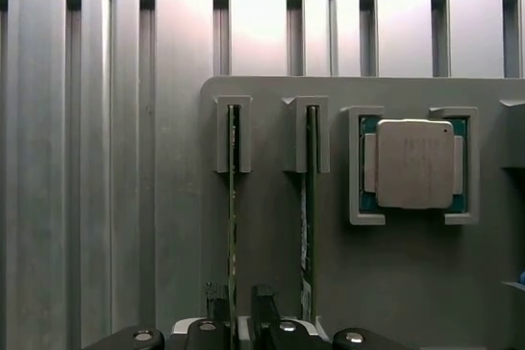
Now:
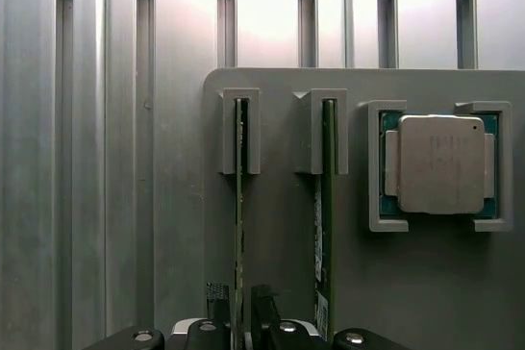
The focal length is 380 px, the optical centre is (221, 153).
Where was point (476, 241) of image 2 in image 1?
[447, 233]
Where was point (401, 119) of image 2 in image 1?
[378, 123]
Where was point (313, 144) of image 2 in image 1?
[298, 146]
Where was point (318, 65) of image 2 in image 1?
[305, 73]
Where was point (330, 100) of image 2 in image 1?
[313, 106]
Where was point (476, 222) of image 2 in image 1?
[446, 216]
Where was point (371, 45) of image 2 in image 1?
[354, 54]
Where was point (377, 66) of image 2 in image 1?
[359, 74]
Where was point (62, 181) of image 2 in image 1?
[72, 179]
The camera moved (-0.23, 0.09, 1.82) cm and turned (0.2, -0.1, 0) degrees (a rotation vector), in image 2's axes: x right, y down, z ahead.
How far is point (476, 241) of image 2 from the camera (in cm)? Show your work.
In image 1: (447, 233)
Lens distortion: small
Without the rotation = (447, 233) rotated by (-0.2, 0.1, 0) degrees = (448, 234)
Parallax in x = 448 - 476 = -28 px
Pixels from centre = 448 - 221 = 227 px
Depth = (focal length * move right - pixels from centre * move ahead) / parallax = (380 * (-0.23) - 227 * 1.82) / (-28) = (-87.4 - 413.14) / (-28) = -500.54 / (-28) = 17.9 cm
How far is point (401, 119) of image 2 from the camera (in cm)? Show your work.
In image 1: (378, 123)
Lens distortion: small
Without the rotation = (378, 123) rotated by (-0.2, 0.1, 0) degrees = (379, 124)
Parallax in x = 379 - 401 = -22 px
Pixels from centre = 379 - 221 = 158 px
Depth = (focal length * move right - pixels from centre * move ahead) / parallax = (380 * (-0.23) - 158 * 1.82) / (-22) = (-87.4 - 287.56) / (-22) = -374.96 / (-22) = 17.0 cm
